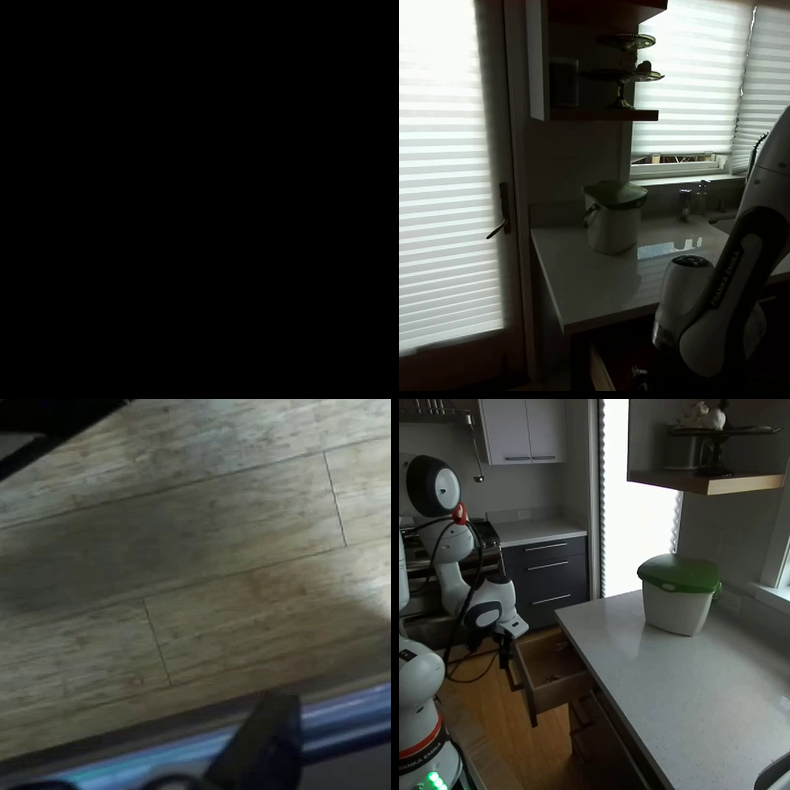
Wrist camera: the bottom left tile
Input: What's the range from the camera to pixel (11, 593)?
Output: about 104.8 cm
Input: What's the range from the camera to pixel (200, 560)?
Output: about 101.9 cm
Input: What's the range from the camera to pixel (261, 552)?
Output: about 101.0 cm
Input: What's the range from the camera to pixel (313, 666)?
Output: about 104.1 cm
